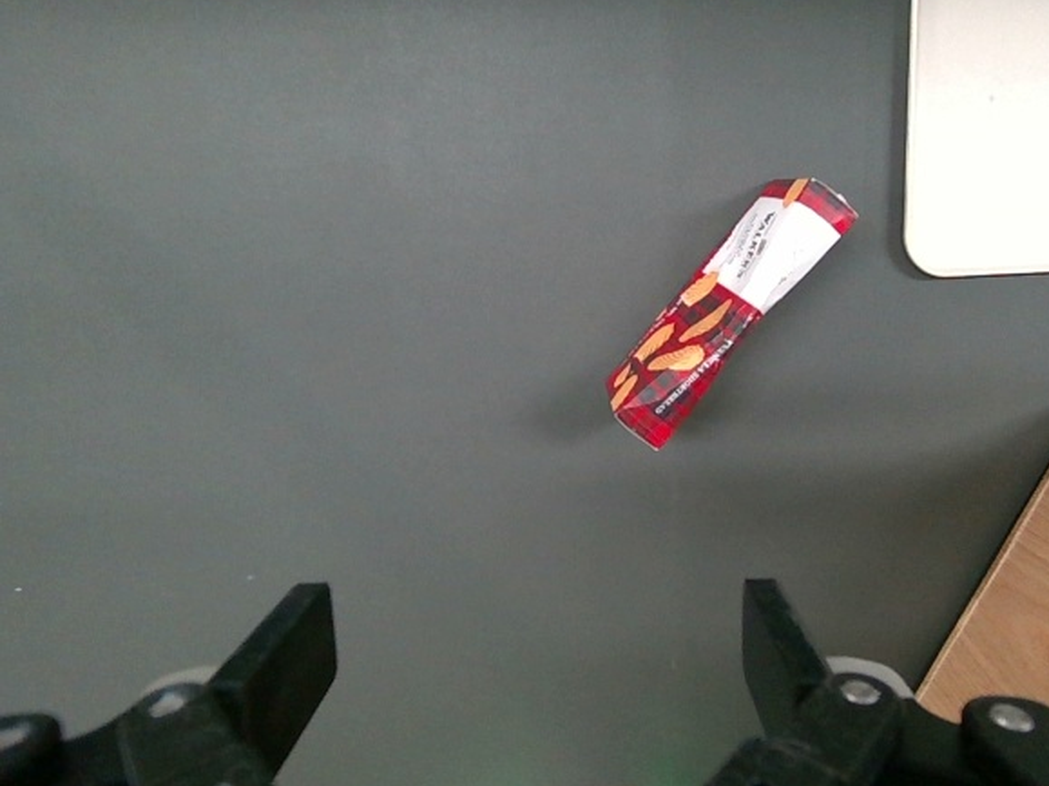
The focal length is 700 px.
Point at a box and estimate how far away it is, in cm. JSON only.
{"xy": [725, 308], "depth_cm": 48.9}
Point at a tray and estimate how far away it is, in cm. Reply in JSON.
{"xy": [1042, 91], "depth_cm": 54.1}
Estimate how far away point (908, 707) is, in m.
0.104
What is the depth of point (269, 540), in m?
0.619
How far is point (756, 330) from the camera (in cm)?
58.0
